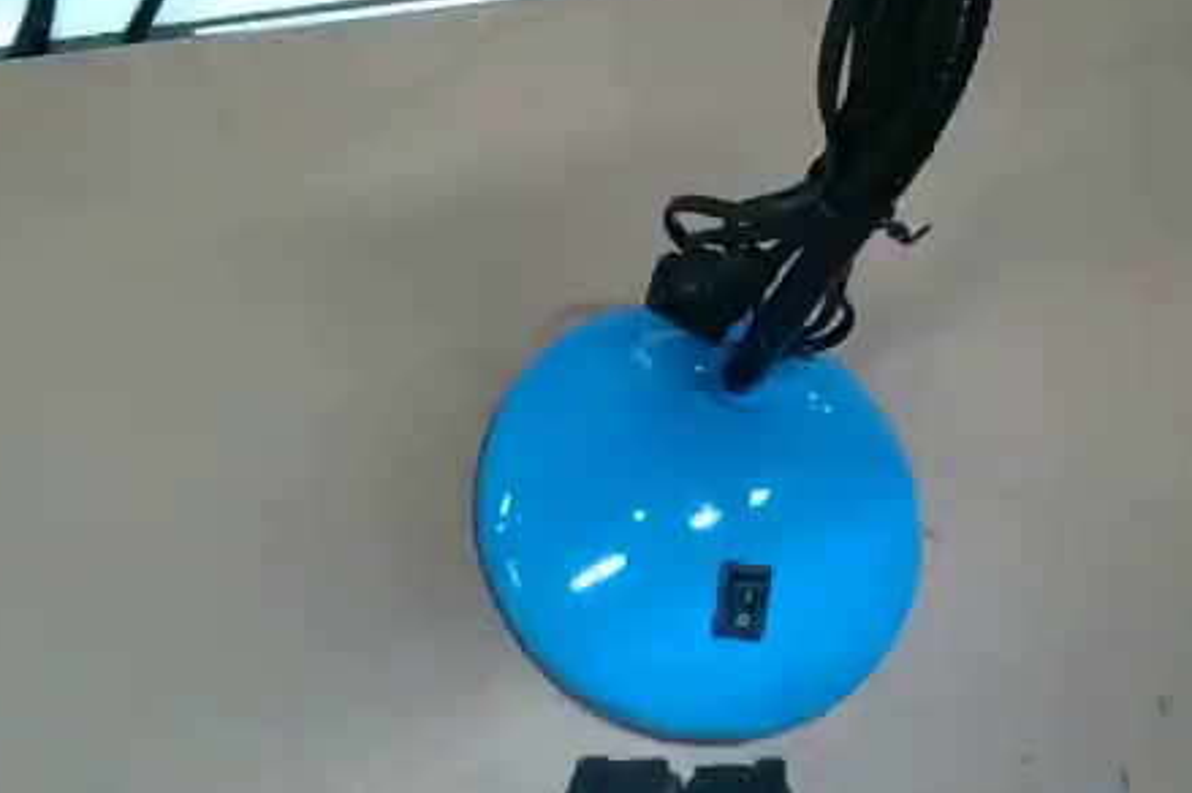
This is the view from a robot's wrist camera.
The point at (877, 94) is 14.3 centimeters above the table.
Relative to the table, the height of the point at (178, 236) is 0.0 centimeters.
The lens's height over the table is 29.5 centimeters.
